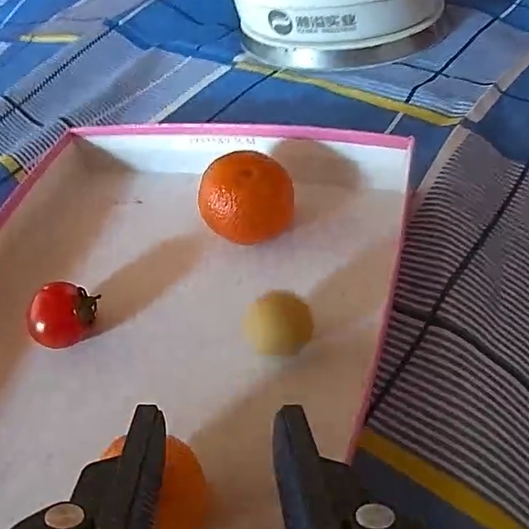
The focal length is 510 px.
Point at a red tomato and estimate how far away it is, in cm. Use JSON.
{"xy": [61, 317], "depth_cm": 19.6}
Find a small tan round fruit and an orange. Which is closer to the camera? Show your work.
Small tan round fruit: pixel (277, 321), depth ≈ 16.9 cm
Orange: pixel (245, 197), depth ≈ 19.6 cm
Compare the depths: 16.9 < 19.6
Closer: small tan round fruit
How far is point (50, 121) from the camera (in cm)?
33.0
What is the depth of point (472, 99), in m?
0.235
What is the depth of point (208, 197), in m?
0.203
